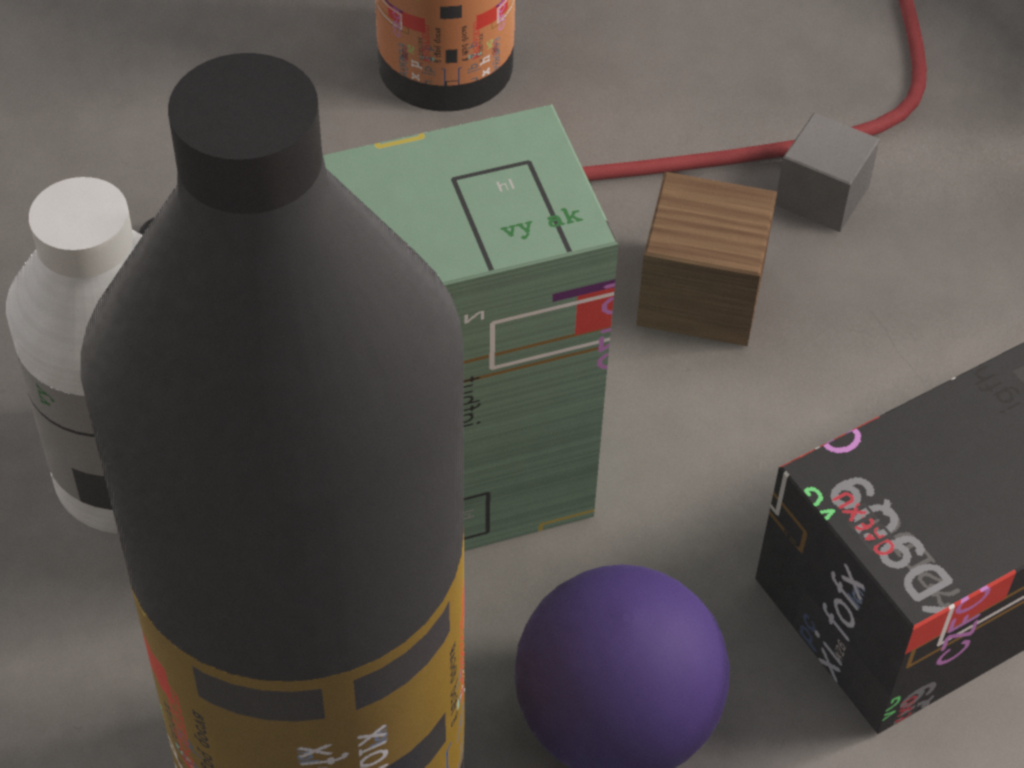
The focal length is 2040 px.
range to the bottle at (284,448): 44 cm.
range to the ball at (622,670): 61 cm.
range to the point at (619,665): 61 cm.
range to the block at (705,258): 74 cm.
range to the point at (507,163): 62 cm.
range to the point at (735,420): 75 cm.
